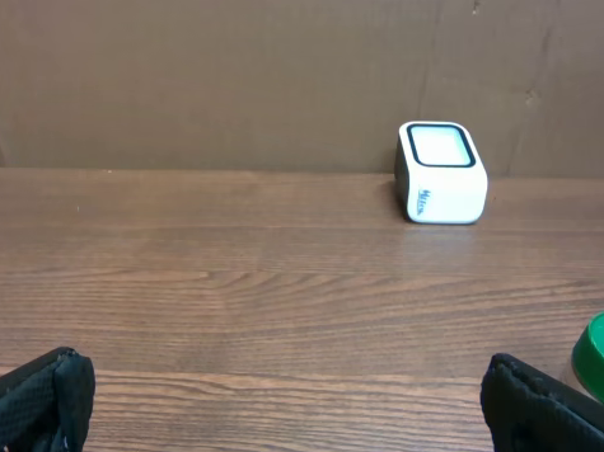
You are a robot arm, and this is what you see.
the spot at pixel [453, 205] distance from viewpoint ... 48.8 cm
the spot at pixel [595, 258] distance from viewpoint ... 44.9 cm
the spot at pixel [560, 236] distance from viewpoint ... 48.6 cm
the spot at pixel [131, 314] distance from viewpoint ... 34.9 cm
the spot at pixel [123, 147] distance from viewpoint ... 64.3 cm
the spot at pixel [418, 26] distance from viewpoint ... 54.1 cm
